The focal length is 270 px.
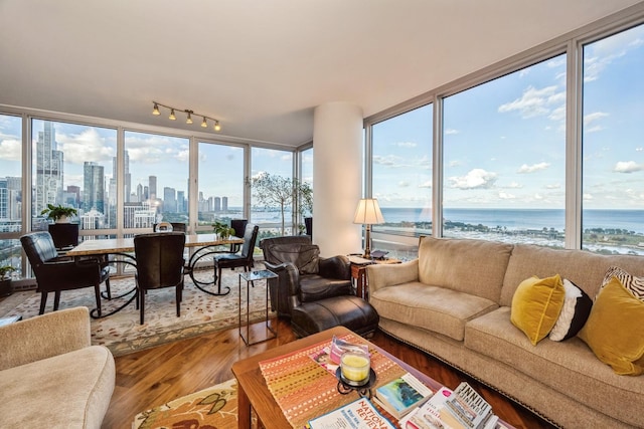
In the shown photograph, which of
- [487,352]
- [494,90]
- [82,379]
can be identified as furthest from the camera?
[494,90]

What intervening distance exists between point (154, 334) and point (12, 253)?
332 cm

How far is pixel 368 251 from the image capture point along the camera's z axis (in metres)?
3.29

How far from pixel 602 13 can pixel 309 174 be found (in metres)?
4.69

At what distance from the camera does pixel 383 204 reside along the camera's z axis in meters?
4.19

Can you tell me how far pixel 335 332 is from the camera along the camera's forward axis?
1715 millimetres

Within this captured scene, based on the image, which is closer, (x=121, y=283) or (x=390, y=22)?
(x=390, y=22)

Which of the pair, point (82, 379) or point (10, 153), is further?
point (10, 153)

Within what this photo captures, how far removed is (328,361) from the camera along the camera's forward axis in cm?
137

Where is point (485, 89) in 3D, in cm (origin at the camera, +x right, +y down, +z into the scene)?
(186, -142, 305)

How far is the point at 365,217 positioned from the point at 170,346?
2364 mm

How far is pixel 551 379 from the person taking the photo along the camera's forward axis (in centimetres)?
145

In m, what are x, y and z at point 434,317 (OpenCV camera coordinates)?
(0.85, 0.79, 2.03)

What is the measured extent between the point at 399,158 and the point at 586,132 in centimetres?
203

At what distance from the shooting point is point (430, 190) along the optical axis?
3.53m

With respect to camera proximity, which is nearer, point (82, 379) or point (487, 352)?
point (82, 379)

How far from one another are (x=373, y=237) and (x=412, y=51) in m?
2.58

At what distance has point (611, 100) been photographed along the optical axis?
222 cm

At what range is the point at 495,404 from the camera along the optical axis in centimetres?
169

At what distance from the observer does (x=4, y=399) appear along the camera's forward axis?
107 centimetres

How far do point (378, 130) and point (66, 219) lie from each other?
5017 millimetres

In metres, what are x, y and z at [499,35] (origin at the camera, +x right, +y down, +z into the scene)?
(1.54, -1.55, 2.32)

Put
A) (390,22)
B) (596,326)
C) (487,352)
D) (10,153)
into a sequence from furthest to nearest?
(10,153), (390,22), (487,352), (596,326)
